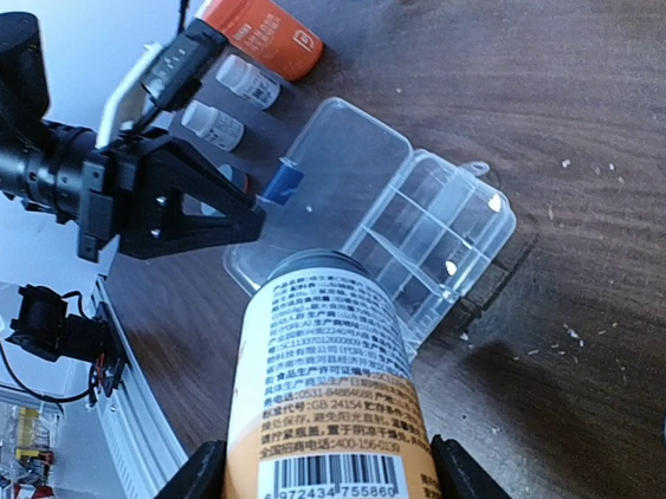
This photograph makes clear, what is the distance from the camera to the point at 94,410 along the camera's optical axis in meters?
0.485

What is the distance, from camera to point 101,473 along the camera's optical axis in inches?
16.09

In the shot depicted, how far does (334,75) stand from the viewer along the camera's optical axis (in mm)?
313

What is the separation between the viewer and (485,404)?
0.150 meters

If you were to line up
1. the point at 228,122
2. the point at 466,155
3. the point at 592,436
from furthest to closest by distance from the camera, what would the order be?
the point at 228,122 → the point at 466,155 → the point at 592,436

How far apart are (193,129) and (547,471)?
0.389m

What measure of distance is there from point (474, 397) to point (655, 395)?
76 millimetres

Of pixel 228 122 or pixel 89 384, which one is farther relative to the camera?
pixel 89 384

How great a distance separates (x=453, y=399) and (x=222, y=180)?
0.579 ft

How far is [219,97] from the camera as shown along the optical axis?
497 mm

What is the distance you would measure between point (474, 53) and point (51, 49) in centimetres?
68.9

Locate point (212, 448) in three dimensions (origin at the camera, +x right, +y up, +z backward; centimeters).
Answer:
(-2.8, -4.6, -8.2)

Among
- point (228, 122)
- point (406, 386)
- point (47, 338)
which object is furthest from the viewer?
point (47, 338)

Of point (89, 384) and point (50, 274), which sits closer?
point (89, 384)

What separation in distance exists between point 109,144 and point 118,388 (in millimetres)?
364

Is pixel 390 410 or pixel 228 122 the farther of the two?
pixel 228 122

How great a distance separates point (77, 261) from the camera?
0.643 meters

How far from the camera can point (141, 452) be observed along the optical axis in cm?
34.2

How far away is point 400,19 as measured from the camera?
27.7 centimetres

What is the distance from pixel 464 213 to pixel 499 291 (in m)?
0.042

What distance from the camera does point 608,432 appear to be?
112 mm

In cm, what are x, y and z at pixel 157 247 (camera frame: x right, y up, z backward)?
(-10.5, 0.1, -22.5)

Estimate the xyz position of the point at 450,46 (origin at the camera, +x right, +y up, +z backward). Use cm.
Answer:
(7.6, 13.1, -23.0)
